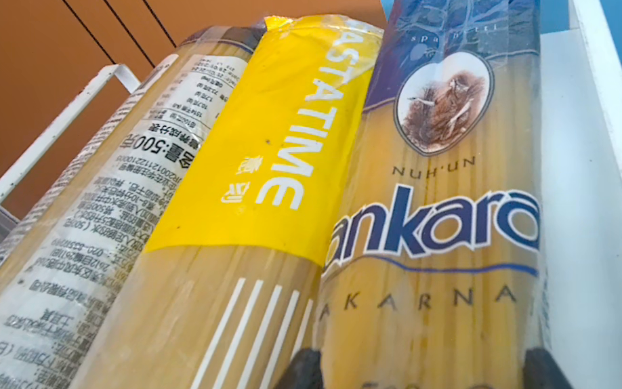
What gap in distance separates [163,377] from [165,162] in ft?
0.339

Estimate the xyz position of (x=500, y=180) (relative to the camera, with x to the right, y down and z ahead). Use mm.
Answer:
(57, -3, 132)

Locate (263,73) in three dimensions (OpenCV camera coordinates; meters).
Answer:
(-0.022, -0.056, 0.230)

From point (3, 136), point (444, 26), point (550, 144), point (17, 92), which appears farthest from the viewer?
point (3, 136)

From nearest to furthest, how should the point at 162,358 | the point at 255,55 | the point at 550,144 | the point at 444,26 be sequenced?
the point at 162,358
the point at 550,144
the point at 444,26
the point at 255,55

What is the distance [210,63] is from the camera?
0.843ft

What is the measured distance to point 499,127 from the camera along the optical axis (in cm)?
14.4

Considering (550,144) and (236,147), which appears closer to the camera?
(550,144)

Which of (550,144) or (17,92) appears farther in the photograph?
(17,92)

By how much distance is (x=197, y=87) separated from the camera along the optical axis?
247 mm

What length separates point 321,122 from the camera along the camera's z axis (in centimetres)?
19.3

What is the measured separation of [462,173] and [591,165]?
0.207 feet

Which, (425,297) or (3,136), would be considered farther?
(3,136)

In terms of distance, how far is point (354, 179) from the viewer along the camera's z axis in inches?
6.54

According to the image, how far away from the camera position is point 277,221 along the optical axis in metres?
0.165

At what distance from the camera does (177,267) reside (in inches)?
6.60

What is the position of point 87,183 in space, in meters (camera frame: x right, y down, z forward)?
(-0.087, -0.007, 0.220)

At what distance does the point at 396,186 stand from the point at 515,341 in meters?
0.060

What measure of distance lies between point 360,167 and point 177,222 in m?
0.067

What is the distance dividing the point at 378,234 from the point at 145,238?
0.359 feet

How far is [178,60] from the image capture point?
26.5 cm

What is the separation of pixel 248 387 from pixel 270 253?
0.036 m

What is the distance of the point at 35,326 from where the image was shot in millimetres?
189
